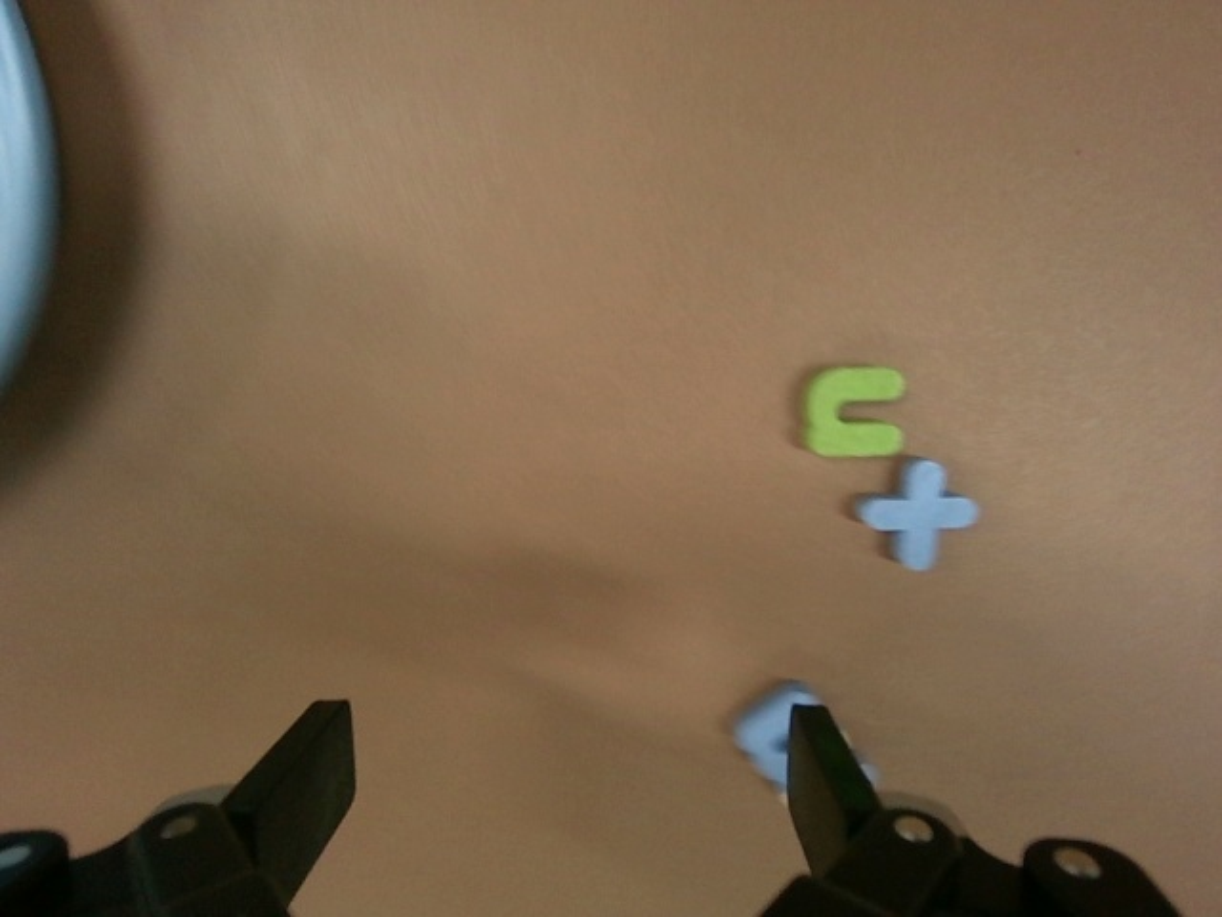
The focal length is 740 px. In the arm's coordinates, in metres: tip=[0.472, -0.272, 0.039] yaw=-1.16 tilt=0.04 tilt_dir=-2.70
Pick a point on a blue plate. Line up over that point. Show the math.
Blue plate: at (27, 249)
Where the gripper would land: (580, 666)
Error right in the picture: about -0.122 m
Error up in the picture: about 0.113 m
Picture right, in the arm's axes = (cos(yaw), sin(yaw)) = (cos(-1.16), sin(-1.16)) = (0.399, -0.917)
Picture up, in the arm's axes = (-sin(yaw), cos(yaw)) = (0.917, 0.399)
Move = error right * picture right + error up * picture up = -0.122 * (0.399, -0.917) + 0.113 * (0.917, 0.399) = (0.055, 0.157) m
New position = tip + move = (0.472, -0.272) + (0.055, 0.157) = (0.527, -0.115) m
Length of the move = sqrt(0.055^2 + 0.157^2) = 0.166 m
Lined up to begin with (within 0.02 m)? 0.166 >= 0.02, so no
